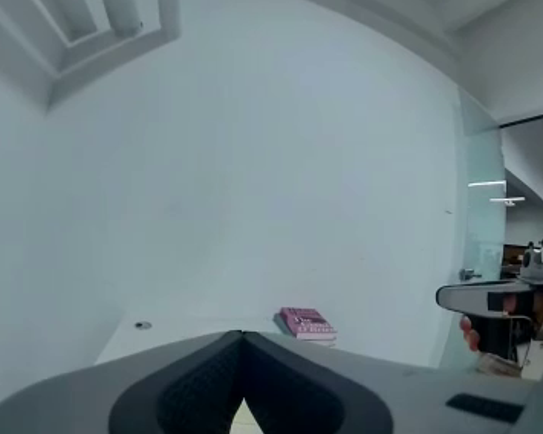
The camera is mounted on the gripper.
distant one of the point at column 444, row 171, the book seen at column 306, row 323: The point at column 444, row 171.
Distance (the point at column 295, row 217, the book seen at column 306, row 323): 462 mm.
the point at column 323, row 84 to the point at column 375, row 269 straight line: 1035 mm.
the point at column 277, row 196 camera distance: 1035 mm.
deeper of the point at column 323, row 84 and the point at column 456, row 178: The point at column 456, row 178.
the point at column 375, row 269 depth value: 1234 mm.
